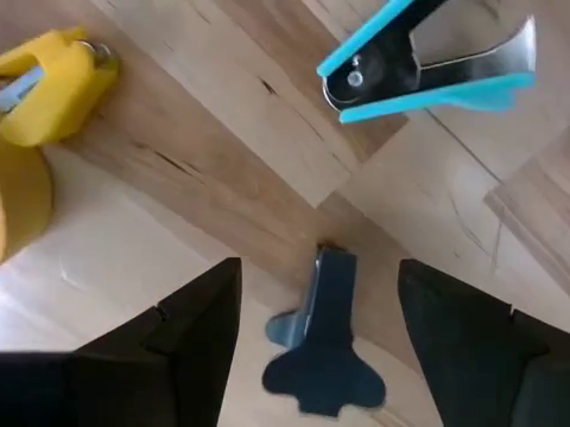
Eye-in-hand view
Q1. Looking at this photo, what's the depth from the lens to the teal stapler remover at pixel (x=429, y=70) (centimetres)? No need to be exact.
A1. Roughly 11 centimetres

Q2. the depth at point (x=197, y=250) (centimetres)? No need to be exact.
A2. Roughly 15 centimetres

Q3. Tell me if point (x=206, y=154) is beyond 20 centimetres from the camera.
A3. No

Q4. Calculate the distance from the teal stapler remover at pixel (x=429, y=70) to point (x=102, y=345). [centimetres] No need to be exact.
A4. Roughly 11 centimetres

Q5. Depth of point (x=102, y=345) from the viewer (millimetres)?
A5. Roughly 62 millimetres

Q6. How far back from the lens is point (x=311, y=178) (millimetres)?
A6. Roughly 137 millimetres

